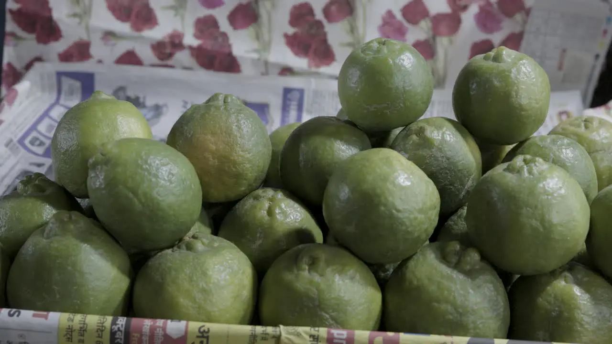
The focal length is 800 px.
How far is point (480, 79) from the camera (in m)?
0.589
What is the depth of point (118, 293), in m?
0.510
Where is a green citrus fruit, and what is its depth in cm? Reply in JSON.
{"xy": [70, 269], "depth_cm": 49.4}
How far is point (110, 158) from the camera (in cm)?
51.0
